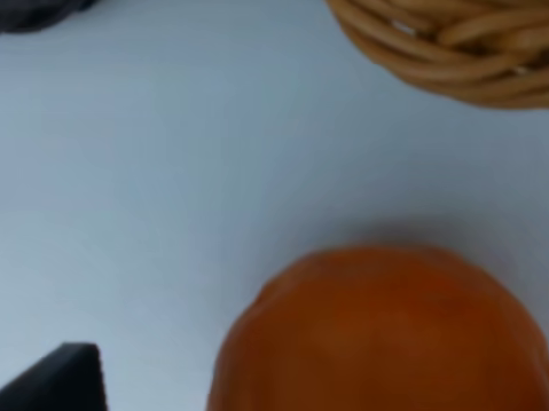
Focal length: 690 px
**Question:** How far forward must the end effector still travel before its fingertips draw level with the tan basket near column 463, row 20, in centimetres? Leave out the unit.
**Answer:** 1.8

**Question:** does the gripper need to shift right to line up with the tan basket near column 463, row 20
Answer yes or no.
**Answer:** yes

